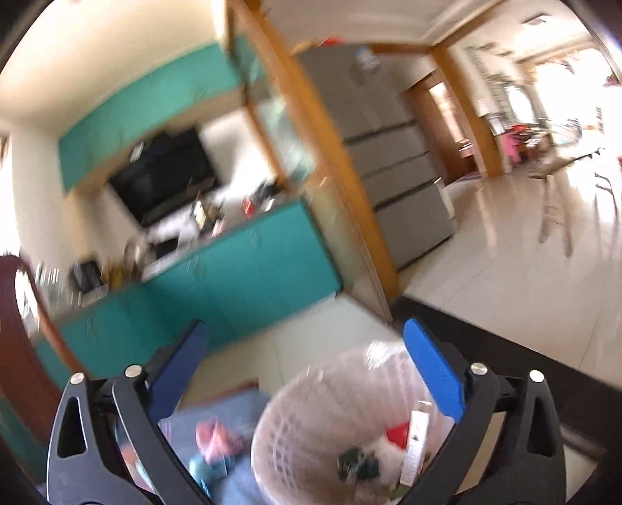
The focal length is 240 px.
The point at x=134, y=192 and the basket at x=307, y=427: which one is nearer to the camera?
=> basket at x=307, y=427
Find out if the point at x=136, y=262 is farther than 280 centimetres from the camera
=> no
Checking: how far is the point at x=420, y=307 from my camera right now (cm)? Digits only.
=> 112
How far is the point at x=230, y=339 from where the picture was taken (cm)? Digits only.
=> 158
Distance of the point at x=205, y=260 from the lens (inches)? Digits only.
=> 59
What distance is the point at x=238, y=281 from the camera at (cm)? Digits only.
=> 156
